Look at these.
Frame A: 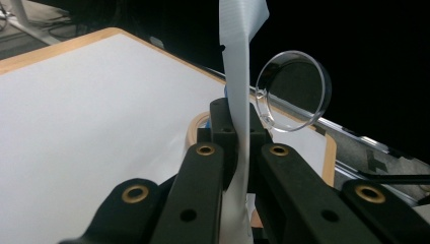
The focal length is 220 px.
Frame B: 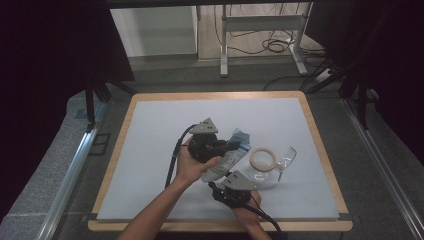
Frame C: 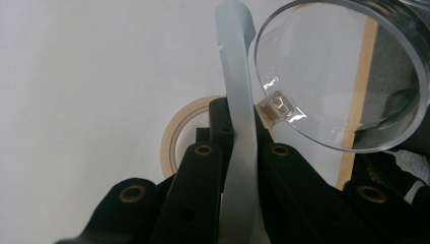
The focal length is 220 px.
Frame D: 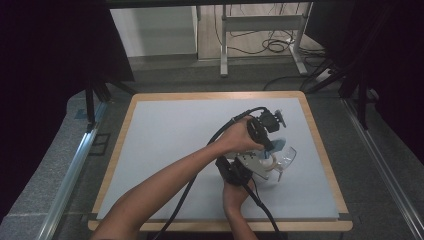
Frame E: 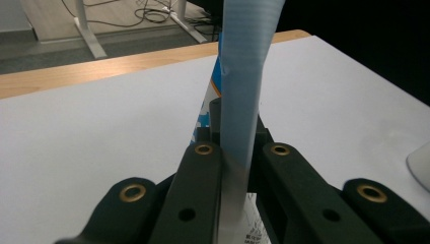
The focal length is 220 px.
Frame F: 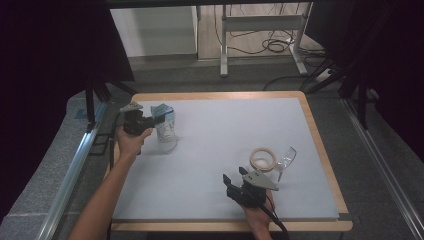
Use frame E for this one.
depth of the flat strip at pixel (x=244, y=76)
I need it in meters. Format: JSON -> {"estimate_m": 0.068}
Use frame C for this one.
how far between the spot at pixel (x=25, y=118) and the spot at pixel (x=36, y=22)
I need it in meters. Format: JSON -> {"estimate_m": 0.108}
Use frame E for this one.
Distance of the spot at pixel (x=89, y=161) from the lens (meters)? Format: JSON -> {"estimate_m": 0.208}
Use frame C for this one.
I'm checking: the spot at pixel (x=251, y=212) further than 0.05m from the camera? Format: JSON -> {"estimate": true}
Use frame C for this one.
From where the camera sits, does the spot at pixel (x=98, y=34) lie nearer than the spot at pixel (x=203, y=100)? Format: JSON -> {"estimate": false}
